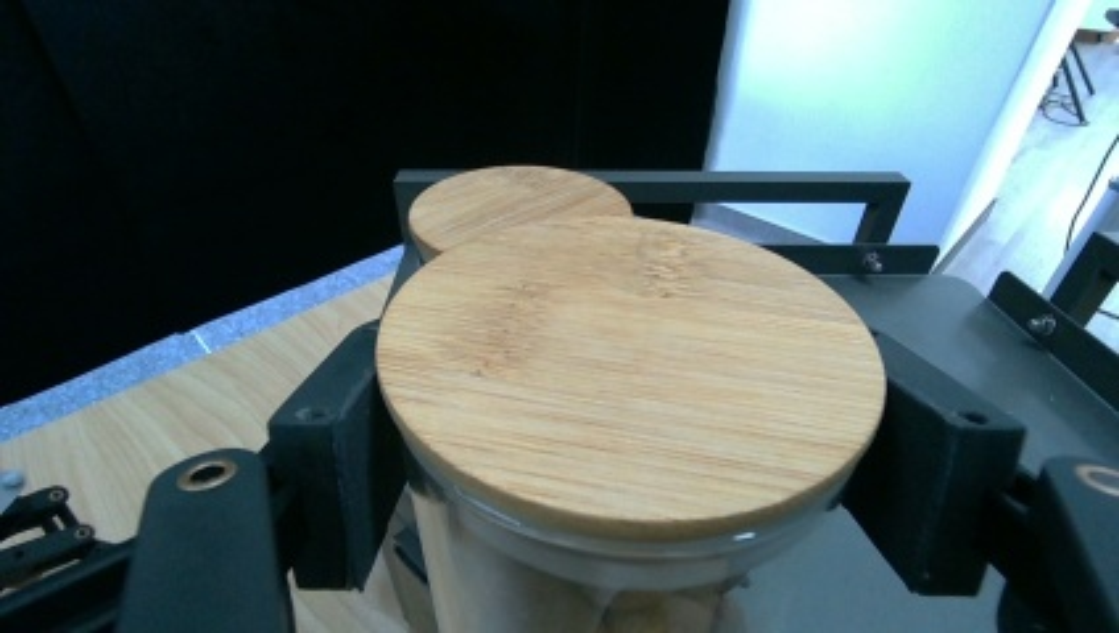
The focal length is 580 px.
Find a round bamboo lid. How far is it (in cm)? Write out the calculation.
Location: (634, 381)
Edges: (381, 379), (882, 379)
Size in the image = 882 - 381 = 501 px
Real size: about 6.1 cm
Depth = focal length * real size / size in the image = 580 * 6.1 / 501 = 7.1 cm
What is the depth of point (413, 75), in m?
1.10
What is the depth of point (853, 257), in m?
0.27
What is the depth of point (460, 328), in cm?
7.6
